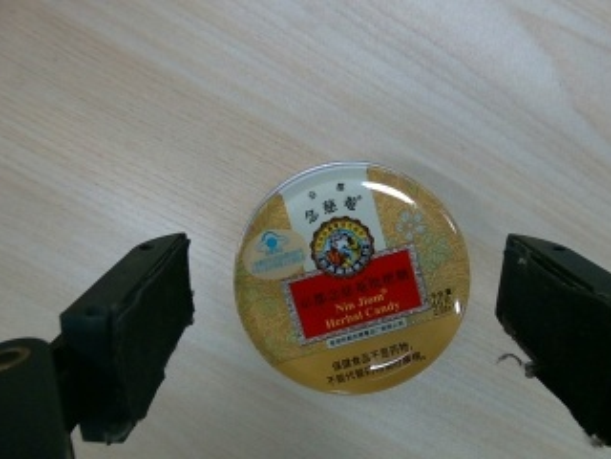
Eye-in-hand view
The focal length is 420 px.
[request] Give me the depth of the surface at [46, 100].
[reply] 135 millimetres or so.
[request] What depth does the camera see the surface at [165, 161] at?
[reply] Approximately 138 millimetres.
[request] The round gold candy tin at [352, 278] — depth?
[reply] Close to 120 millimetres.
